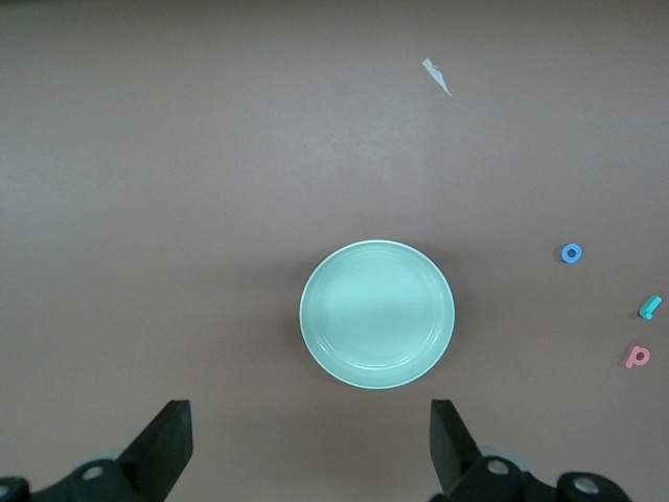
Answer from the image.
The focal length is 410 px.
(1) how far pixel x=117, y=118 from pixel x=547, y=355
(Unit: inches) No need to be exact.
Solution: about 26 inches
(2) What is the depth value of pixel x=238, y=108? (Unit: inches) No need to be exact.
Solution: about 20 inches
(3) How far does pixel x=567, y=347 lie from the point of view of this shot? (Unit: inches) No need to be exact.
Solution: about 21 inches
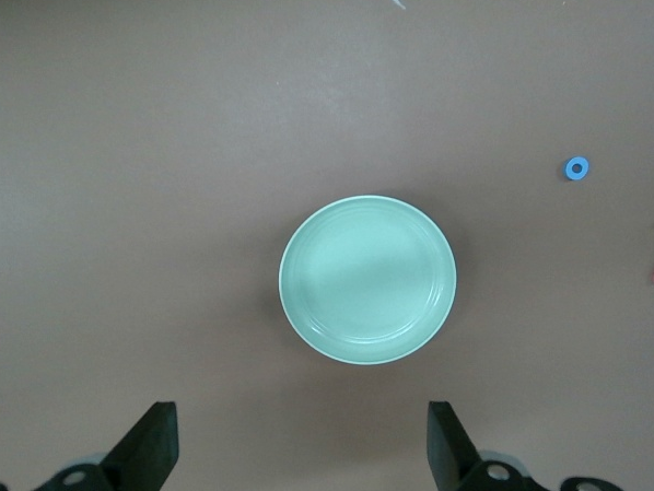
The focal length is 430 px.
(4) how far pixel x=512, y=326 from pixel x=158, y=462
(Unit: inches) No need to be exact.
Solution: about 18 inches
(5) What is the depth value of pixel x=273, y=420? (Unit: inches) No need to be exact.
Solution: about 21 inches
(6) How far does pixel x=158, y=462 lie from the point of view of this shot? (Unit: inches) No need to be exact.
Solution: about 5 inches
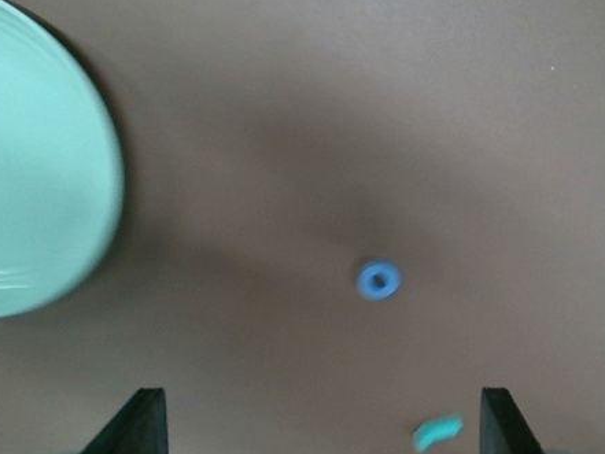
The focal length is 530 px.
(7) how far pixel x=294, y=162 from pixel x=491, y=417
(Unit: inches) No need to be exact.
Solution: about 9 inches
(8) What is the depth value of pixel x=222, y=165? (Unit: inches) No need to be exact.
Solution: about 13 inches
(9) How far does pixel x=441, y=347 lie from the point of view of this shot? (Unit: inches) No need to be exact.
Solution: about 15 inches
